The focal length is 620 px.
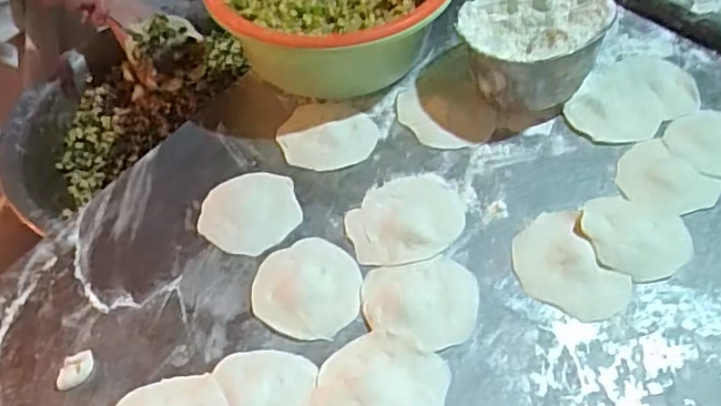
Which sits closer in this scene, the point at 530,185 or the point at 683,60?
the point at 530,185

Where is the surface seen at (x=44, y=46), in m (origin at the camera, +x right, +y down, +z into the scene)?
(-0.492, -0.244, 0.969)

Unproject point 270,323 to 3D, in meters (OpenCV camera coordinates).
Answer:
(-0.077, 0.103, 0.531)

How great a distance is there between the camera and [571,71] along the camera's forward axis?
613 mm

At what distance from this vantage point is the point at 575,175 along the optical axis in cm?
61.6

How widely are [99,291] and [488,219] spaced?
1.196 feet

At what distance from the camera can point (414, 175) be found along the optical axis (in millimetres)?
630

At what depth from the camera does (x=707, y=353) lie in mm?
496

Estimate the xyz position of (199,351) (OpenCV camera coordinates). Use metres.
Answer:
(-0.135, 0.124, 0.520)

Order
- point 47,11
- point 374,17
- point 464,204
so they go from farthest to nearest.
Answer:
point 47,11 > point 374,17 > point 464,204

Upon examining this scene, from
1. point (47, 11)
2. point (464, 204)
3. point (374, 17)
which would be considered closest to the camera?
point (464, 204)

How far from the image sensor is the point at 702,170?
0.60 metres

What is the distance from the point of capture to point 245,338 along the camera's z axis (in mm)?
528

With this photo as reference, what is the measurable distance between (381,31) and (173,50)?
0.38 meters

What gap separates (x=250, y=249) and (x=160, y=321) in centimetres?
10.1

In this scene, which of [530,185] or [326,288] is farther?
[530,185]

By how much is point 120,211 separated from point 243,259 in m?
0.14

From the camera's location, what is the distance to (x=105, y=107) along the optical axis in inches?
36.48

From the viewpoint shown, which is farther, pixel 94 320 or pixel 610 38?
pixel 610 38

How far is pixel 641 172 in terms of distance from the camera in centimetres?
61.0

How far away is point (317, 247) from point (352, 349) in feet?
0.36

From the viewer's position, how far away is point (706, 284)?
0.53 meters

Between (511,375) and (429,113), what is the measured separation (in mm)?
301
